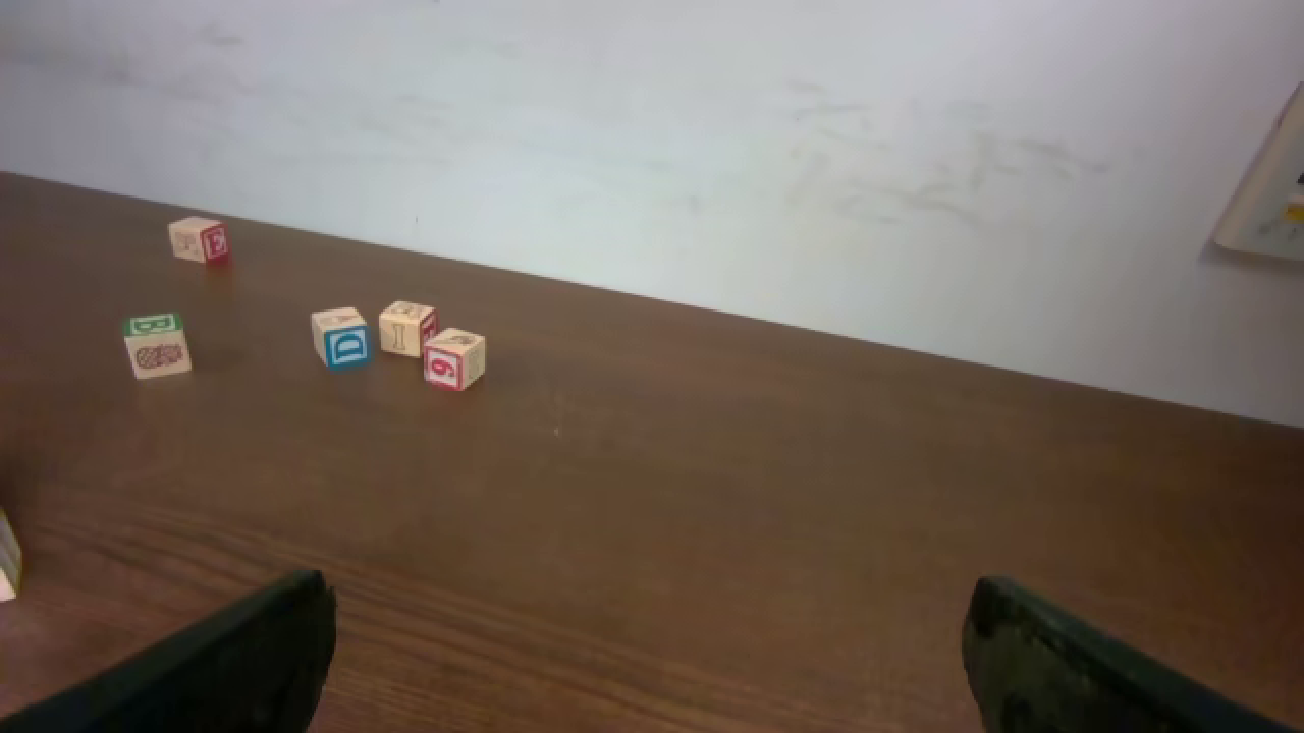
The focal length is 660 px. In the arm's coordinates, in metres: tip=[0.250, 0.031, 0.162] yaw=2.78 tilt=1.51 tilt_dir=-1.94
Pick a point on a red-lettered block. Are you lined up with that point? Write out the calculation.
Red-lettered block: pixel (455, 349)
Where the gripper would land if it went straight down: below the image
Error right in the image ≈ -0.116 m
Error up in the image ≈ 0.330 m
Image right, in the arm's axes = (cos(yaw), sin(yaw)) = (cos(2.78), sin(2.78)) = (-0.935, 0.354)
Image up, in the arm's axes = (-sin(yaw), cos(yaw)) = (-0.354, -0.935)
Move = error right * image right + error up * image up = -0.116 * (-0.935, 0.354) + 0.330 * (-0.354, -0.935) = (-0.008, -0.350) m
Goal = tip + move = (0.250, 0.031) + (-0.008, -0.350) = (0.242, -0.319) m
Distance to move = sqrt((-0.008)^2 + (-0.350)^2) = 0.350 m
Lined up (within 0.02 m)? 0.350 >= 0.02, so no
